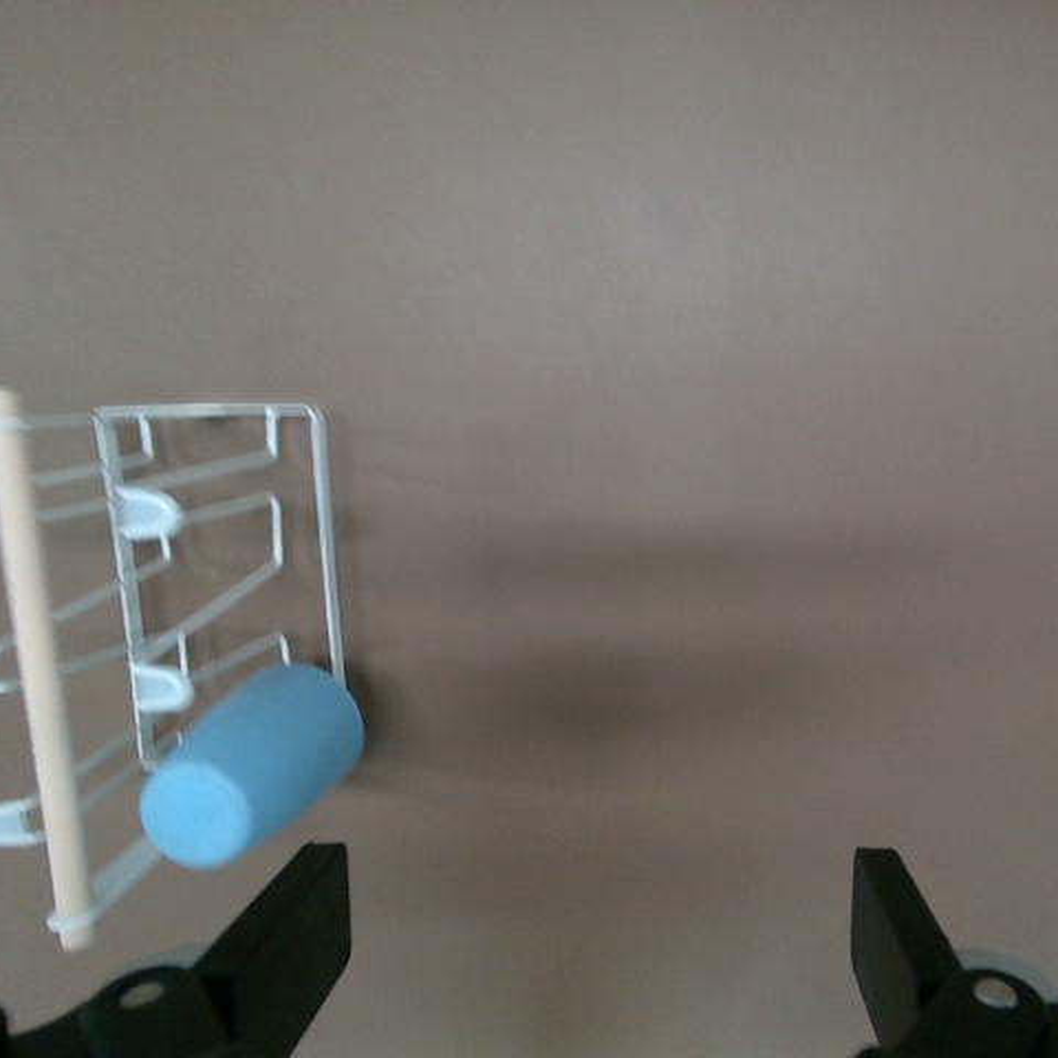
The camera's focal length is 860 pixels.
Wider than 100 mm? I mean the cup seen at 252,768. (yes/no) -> no
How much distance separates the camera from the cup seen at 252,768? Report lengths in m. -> approx. 0.418 m
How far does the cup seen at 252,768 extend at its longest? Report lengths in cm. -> approx. 13.8 cm
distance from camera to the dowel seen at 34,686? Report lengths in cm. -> approx. 36.3 cm
